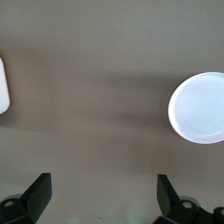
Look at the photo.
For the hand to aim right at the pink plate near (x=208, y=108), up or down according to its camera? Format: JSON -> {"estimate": "up"}
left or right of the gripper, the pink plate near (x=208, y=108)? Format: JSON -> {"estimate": "right"}
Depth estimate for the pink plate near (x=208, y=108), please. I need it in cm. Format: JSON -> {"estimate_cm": 45.7}
